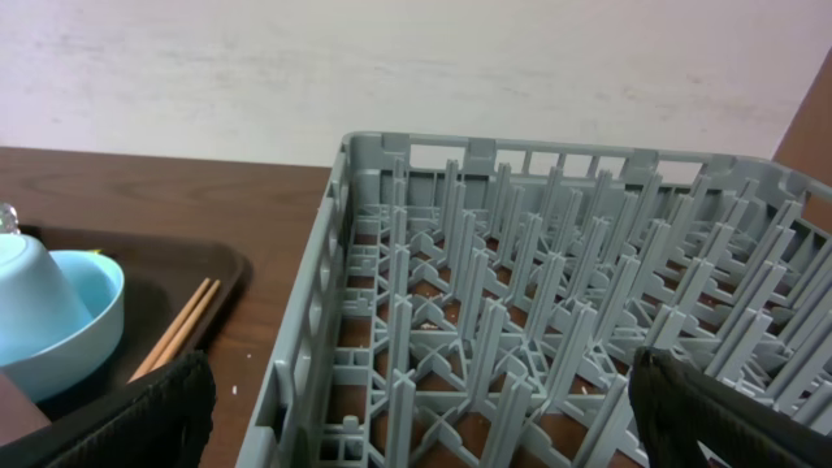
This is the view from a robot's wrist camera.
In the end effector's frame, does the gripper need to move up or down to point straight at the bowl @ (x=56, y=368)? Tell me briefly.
It's down.
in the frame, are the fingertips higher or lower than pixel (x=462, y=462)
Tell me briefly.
The fingertips are higher in the frame.
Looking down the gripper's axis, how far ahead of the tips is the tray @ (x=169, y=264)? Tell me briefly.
About 26.6 centimetres.
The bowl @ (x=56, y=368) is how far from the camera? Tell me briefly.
The depth is 25.3 centimetres.
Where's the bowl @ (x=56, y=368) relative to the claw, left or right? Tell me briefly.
Left!
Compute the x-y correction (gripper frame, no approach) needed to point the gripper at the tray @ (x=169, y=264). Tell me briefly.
It's 22.5 centimetres to the left and 11.6 centimetres down.
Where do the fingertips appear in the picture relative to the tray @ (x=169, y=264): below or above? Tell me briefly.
In the picture, the fingertips are below the tray @ (x=169, y=264).
